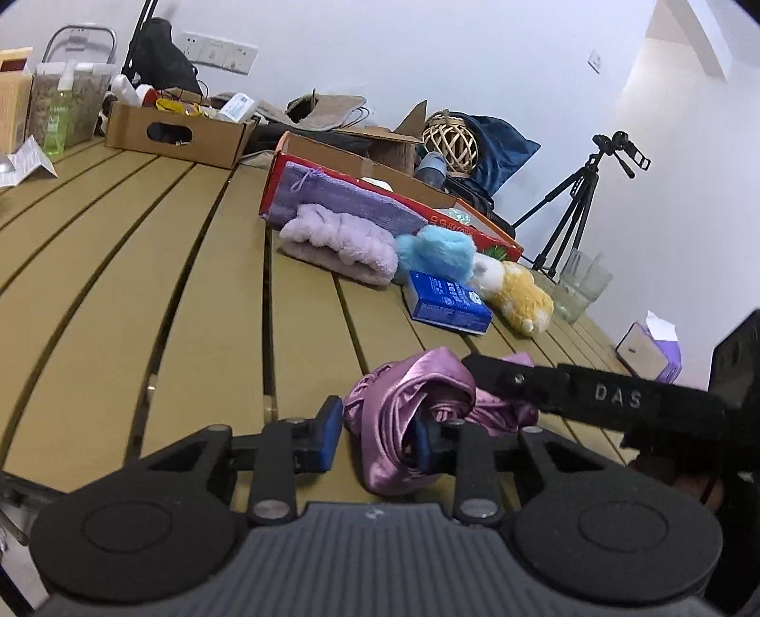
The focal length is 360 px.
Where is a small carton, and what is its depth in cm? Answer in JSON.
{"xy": [436, 301], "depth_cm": 29.6}
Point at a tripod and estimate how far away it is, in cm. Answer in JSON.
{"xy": [584, 181], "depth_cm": 101.4}
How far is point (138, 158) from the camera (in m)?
0.362
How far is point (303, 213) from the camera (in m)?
0.295
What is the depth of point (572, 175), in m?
1.029
